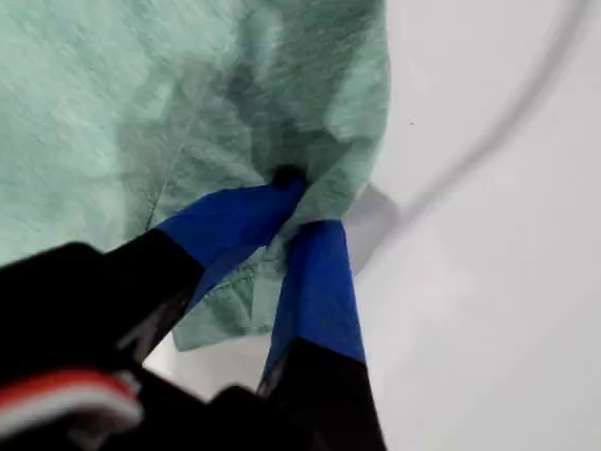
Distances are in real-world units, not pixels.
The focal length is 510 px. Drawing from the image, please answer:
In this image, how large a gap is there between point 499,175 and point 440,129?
0.074ft

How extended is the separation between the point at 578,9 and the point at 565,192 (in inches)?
1.99

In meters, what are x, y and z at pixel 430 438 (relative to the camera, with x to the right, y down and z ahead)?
(0.055, 0.091, 0.220)

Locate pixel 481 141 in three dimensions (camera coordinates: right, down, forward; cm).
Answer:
(5.2, -2.4, 14.9)

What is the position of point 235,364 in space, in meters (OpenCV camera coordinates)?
(-0.028, 0.059, 0.220)

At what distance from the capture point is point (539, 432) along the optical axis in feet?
0.671

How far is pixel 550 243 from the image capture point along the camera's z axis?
0.528ft

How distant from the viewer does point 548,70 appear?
0.136m

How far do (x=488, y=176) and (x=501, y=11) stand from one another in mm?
46

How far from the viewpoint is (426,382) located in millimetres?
203

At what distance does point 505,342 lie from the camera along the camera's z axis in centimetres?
18.5

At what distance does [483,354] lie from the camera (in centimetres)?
19.0

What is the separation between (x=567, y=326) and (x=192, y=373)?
0.499ft

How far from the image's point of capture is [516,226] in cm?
16.0

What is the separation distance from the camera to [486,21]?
0.434 feet

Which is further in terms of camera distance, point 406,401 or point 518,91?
point 406,401

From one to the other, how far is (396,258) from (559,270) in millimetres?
51

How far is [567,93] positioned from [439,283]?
0.235ft

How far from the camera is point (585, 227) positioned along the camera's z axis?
0.512 feet

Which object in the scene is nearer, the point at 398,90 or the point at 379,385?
the point at 398,90
